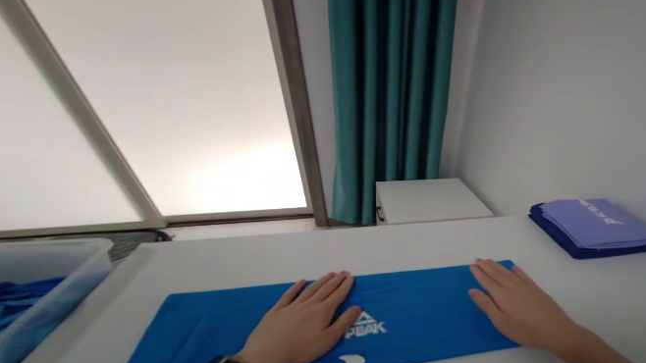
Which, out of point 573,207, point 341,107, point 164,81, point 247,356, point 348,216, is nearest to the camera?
point 247,356

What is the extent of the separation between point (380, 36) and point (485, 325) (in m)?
1.176

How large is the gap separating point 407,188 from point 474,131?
0.478 metres

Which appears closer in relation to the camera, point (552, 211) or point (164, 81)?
point (552, 211)

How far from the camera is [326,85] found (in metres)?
1.274

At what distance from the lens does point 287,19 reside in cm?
119.7

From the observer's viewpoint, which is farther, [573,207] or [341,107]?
[341,107]

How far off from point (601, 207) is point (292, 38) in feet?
4.073

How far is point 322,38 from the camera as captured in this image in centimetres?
116.0

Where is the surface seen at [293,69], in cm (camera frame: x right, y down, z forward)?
(-9.7, -57.1, 130.2)

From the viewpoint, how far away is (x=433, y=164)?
4.516ft

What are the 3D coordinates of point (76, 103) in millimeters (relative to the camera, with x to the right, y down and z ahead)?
(-913, -401, 1597)

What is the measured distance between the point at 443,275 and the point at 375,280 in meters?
0.102

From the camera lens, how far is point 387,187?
1.493 metres

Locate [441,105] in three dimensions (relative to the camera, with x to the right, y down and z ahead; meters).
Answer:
(0.468, -0.413, 1.184)

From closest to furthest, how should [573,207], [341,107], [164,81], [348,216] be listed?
[573,207] → [341,107] → [348,216] → [164,81]

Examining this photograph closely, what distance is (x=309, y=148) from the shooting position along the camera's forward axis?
1545mm

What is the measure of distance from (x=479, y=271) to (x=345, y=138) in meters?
1.049

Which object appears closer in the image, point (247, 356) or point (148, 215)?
point (247, 356)

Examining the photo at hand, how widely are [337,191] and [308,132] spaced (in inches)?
15.36

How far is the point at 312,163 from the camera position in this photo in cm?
160.5

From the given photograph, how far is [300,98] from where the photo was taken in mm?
1367

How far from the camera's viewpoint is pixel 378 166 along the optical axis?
4.698ft
